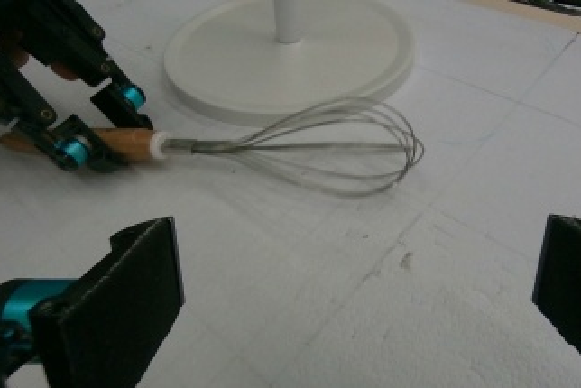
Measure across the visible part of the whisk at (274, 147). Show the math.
Physical size ≈ 19.2 cm
Endpoints: (110, 147), (423, 147)
Size in the image = 423 - 110 = 313 px
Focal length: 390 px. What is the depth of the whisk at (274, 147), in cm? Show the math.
Depth = focal length · physical size / size in the image = 390 · 19.2 / 313 = 23.9 cm
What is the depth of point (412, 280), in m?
0.190
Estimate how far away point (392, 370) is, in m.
0.163
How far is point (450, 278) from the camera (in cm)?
18.9
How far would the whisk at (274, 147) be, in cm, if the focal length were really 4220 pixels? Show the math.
Depth = focal length · physical size / size in the image = 4220 · 19.2 / 313 = 258.9 cm
